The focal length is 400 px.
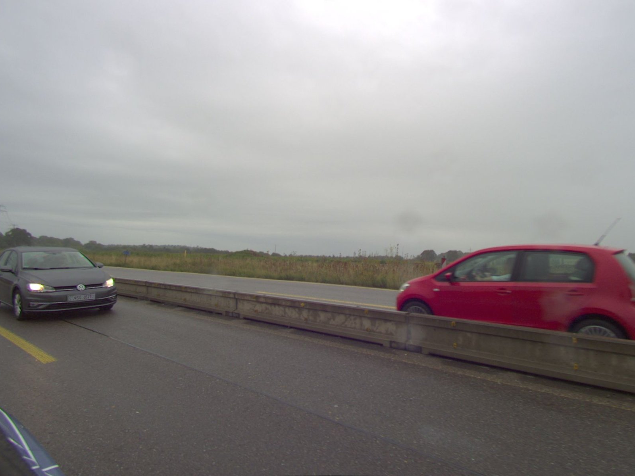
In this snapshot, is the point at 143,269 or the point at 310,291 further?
the point at 143,269

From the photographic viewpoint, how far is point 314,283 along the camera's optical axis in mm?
17438

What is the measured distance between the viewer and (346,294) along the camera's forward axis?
479 inches

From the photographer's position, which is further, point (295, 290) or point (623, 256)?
point (295, 290)

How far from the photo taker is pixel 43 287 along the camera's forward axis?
8.96m

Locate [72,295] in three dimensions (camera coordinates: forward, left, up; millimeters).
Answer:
(9240, 5570, -1281)

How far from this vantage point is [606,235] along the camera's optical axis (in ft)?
15.0

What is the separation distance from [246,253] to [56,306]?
55685 millimetres

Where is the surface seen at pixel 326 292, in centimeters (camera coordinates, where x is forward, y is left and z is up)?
(1246, -28, -168)

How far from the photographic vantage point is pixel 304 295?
11725 millimetres

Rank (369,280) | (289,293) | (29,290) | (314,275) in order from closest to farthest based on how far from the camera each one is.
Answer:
(29,290)
(289,293)
(369,280)
(314,275)

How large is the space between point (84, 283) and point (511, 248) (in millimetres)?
9279

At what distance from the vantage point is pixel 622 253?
4.51 metres

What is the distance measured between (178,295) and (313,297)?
12.0ft

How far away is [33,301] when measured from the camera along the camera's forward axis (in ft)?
29.0

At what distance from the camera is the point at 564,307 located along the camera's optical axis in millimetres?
4788

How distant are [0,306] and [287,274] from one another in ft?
44.1

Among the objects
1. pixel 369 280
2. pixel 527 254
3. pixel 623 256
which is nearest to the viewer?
pixel 623 256

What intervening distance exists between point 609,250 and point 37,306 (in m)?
10.7

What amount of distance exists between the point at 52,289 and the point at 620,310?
10442mm

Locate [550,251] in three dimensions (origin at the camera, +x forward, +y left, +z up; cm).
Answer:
(500, -301, -17)

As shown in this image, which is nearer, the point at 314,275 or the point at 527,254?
the point at 527,254

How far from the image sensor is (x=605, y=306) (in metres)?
4.55
